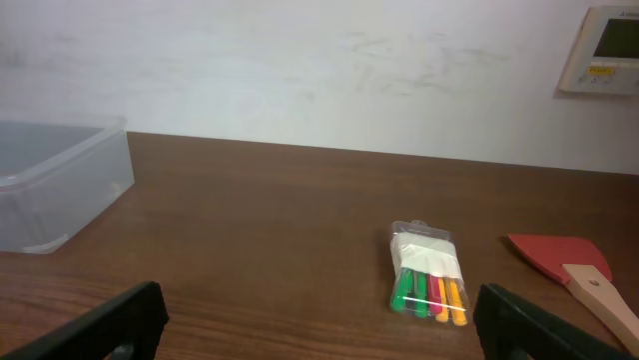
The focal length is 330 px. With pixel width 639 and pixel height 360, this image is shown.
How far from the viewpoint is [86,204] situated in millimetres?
384

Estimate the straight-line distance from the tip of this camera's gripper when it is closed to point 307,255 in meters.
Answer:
0.273

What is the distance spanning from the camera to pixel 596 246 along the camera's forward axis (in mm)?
401

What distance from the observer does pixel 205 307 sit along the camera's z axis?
0.965 feet

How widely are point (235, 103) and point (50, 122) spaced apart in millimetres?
283

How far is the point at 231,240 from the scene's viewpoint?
14.91 inches

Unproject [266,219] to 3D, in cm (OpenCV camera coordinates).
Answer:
(-6.5, 5.2, 42.0)

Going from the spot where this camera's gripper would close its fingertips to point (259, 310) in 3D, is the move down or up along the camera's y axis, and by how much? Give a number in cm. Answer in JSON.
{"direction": "down", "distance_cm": 8.5}

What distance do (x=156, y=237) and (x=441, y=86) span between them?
1.637 ft

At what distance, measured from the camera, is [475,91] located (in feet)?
1.825

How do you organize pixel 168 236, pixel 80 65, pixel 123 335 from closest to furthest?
1. pixel 123 335
2. pixel 168 236
3. pixel 80 65

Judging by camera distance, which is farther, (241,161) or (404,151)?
(404,151)

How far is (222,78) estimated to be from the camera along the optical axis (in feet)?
1.967

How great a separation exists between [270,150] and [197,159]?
5.18 inches

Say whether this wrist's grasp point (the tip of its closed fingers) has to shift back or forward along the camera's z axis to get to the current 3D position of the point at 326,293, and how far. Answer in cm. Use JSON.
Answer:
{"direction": "forward", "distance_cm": 22.1}

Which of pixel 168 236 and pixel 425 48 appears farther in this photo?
pixel 425 48

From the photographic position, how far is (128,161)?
17.76 inches

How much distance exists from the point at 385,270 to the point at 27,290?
13.76 inches

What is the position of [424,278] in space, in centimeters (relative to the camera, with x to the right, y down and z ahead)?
(10.0, 9.2, 29.9)

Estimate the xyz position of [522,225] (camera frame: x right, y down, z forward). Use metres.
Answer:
(0.278, 0.063, 0.434)

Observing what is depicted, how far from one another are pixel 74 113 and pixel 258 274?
0.604 m

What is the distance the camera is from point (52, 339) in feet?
0.202

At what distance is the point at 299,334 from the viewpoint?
27.4cm

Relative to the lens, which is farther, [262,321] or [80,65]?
[80,65]

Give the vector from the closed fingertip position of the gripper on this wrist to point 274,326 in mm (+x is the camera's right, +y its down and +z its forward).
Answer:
(-37, 93, 185)

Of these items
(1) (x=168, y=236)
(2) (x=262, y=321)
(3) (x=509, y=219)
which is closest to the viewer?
(2) (x=262, y=321)

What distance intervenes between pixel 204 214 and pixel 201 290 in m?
0.132
